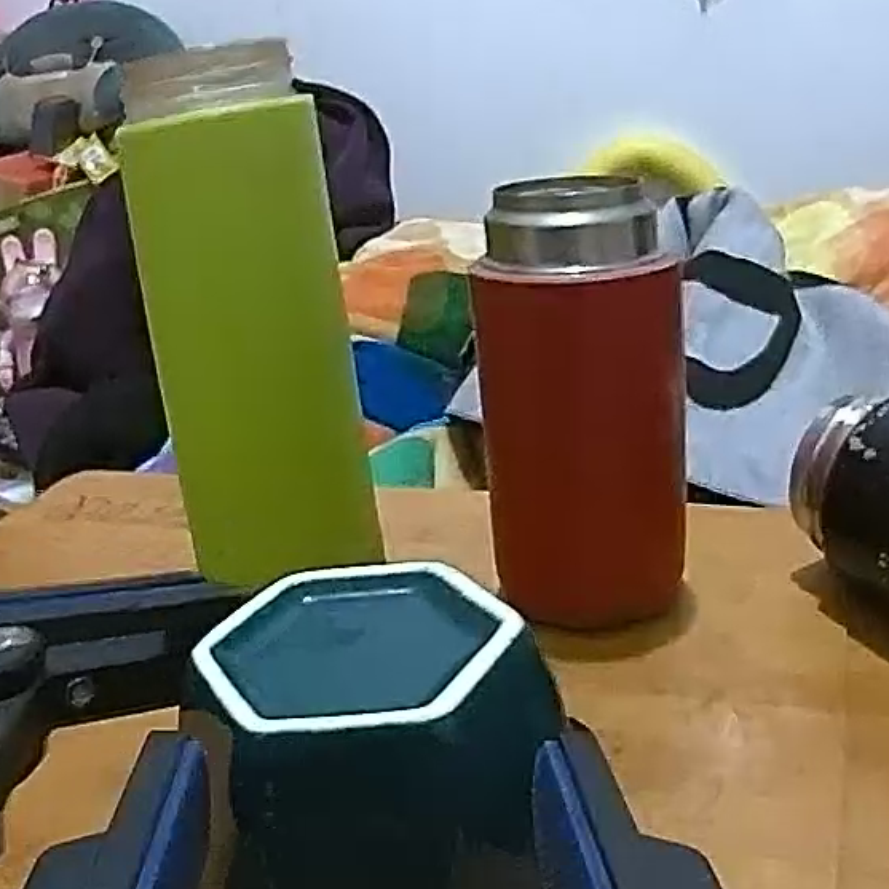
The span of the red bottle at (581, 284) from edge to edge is 5.7cm.
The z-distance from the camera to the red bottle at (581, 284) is 24.4cm.
